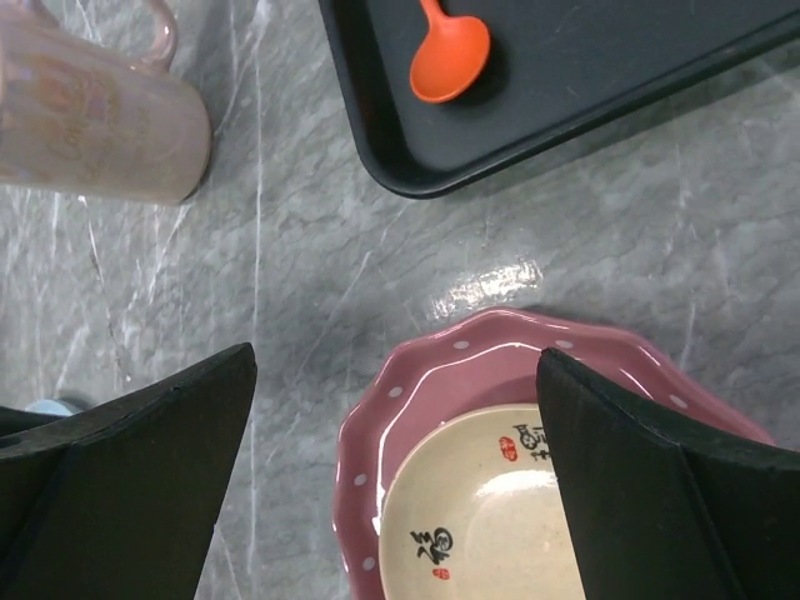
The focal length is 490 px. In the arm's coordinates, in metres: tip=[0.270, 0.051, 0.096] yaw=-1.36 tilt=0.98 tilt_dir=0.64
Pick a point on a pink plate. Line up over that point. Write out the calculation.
Pink plate: pixel (454, 371)
Where the gripper would land: (486, 338)
Gap right in the image: about -0.019 m
Gap up in the image: about -0.017 m
Image right, in the arm's axes = (cos(yaw), sin(yaw)) = (cos(-1.36), sin(-1.36)) = (0.209, -0.978)
Image up, in the arm's axes = (-sin(yaw), cos(yaw)) = (0.978, 0.209)
Move = gap right * image right + gap up * image up = -0.019 * (0.209, -0.978) + (-0.017) * (0.978, 0.209) = (-0.021, 0.015) m
Target = tip + move = (0.270, 0.051) + (-0.021, 0.015) = (0.249, 0.066) m
Length of the move = sqrt((-0.021)^2 + 0.015^2) = 0.026 m
Already lined up (within 0.02 m)? 0.026 >= 0.02, so no
